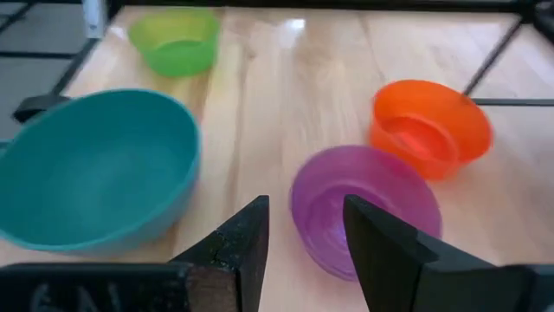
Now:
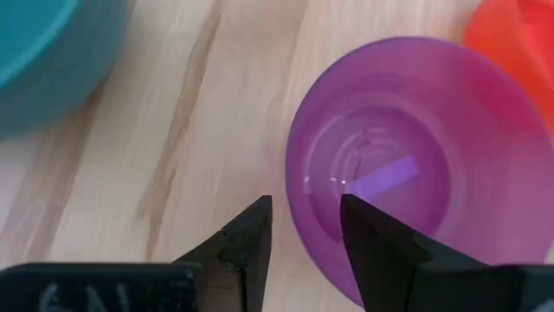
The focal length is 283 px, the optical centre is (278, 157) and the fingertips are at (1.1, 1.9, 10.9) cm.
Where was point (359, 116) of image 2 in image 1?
[327, 192]
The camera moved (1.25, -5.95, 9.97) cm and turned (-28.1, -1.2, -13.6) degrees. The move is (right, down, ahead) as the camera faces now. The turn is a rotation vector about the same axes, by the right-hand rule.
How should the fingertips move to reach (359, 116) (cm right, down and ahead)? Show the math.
Match in image 1: (327, 192)
Lens distortion: small
Without the rotation = (327, 192) rotated by (28.1, 1.2, 13.6) degrees = (343, 62)
Shift in y = 62 − 116 = -54 px
Pixels from centre = 62 − 157 = -95 px
Depth = (focal length × move down − pixels from centre × move ahead) ÷ shift = (283 × (-5.95) − (-95) × 9.97) ÷ (-54) = (-1683.85 − (-947.15)) ÷ (-54) = -736.7 ÷ (-54) = 13.6 cm
Right of the camera = (x − centre x) × depth ÷ focal length = (359 − 278) × 13.6 ÷ 283 = 3.9 cm
Down from the camera = (y − centre y) × depth ÷ focal length = (116 − 157) × 13.6 ÷ 283 = -2.0 cm
From the fingertips = (right, down, depth) − fingertips = (3.9, -2.0, 13.6) − (1.1, 1.9, 10.9) = (2.8, -3.9, 2.7) cm
Between the fingers? no
